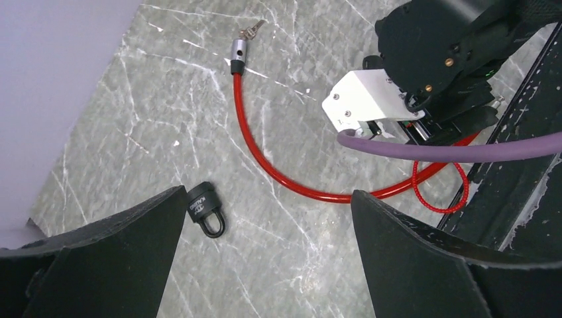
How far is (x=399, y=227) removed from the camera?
93 mm

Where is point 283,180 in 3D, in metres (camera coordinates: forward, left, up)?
(0.440, -0.006, -0.030)

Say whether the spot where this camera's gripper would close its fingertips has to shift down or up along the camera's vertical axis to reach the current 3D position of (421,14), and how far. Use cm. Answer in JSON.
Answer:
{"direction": "up", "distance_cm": 9.8}

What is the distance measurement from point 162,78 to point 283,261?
0.418 metres

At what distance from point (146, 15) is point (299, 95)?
1.333ft

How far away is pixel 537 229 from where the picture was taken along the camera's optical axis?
0.332m

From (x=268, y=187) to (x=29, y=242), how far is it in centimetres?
56.9

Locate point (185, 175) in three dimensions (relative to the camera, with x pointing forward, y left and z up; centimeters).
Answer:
(51.2, 16.9, -2.6)

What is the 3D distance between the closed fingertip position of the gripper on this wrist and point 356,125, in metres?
0.127

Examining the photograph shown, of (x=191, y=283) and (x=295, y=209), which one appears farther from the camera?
(x=191, y=283)

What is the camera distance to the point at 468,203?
0.363 m

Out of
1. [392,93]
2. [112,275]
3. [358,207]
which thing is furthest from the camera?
[392,93]

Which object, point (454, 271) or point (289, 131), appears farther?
point (289, 131)

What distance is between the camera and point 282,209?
44.4 centimetres

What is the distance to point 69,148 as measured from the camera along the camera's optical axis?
24.61 inches

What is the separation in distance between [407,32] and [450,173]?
0.272 m

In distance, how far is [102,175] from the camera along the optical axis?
580 millimetres

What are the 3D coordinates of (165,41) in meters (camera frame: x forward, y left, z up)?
(0.578, 0.234, 0.243)

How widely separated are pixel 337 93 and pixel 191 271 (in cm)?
39.0

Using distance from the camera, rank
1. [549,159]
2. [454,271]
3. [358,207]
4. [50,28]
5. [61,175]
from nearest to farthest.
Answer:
[454,271], [358,207], [549,159], [50,28], [61,175]

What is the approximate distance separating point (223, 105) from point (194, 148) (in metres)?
0.094

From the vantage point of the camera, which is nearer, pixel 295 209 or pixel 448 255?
pixel 448 255

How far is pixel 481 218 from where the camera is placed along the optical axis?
1.165 ft

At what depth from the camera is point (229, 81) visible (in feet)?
1.680

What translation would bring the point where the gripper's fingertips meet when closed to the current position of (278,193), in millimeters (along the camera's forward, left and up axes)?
(300, -4, -34)

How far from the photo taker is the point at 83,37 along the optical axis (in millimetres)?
568

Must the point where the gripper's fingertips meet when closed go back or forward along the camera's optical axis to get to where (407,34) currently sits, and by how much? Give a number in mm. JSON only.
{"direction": "forward", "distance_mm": 19}
